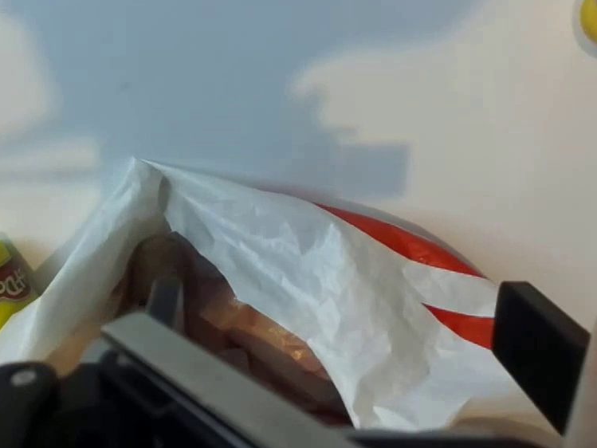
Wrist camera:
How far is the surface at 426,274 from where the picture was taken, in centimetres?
29.8 centimeters
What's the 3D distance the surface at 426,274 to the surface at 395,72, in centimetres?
11.0 centimeters
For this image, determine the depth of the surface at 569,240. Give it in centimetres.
38.0 centimeters
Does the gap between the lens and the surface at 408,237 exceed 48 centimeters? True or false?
False
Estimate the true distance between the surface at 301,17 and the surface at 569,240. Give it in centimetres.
21.4 centimeters
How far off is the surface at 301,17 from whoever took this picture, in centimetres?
30.6 centimeters
